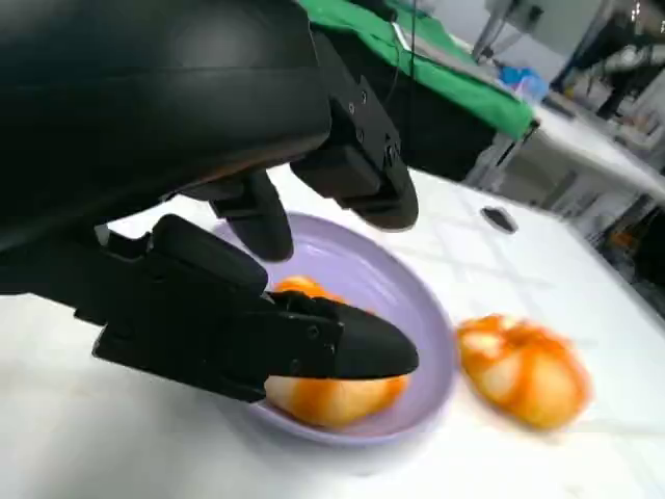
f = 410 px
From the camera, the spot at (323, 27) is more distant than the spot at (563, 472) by 0.45 meters.
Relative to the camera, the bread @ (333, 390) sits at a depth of 0.22 meters.
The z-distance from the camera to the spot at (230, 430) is 0.22 meters.
